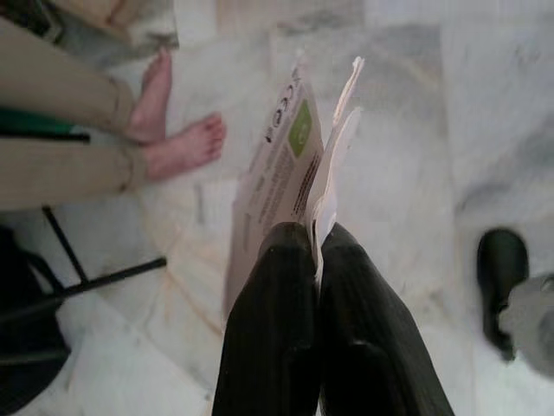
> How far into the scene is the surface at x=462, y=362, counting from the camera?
59.7 centimetres
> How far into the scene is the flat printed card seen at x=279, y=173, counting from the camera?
13.4 centimetres
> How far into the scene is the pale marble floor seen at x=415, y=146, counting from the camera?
62.8 centimetres
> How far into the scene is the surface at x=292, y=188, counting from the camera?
13.3 centimetres
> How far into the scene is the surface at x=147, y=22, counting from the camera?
87.8 centimetres
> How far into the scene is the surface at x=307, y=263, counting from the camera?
6.8 centimetres
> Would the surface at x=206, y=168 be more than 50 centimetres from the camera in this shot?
yep
